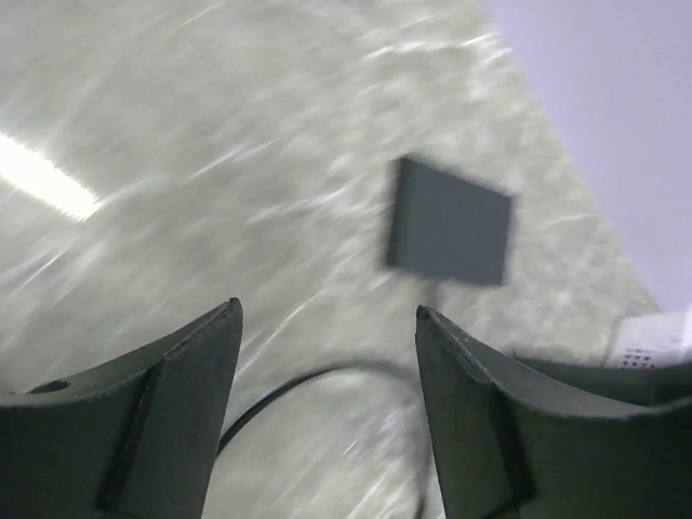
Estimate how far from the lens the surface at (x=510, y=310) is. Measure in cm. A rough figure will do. 50
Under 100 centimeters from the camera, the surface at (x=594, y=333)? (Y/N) Y
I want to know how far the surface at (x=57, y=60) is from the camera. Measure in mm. 230
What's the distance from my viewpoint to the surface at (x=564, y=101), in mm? 497
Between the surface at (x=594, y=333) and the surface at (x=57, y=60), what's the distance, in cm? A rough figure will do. 70
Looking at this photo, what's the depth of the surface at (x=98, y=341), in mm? 248
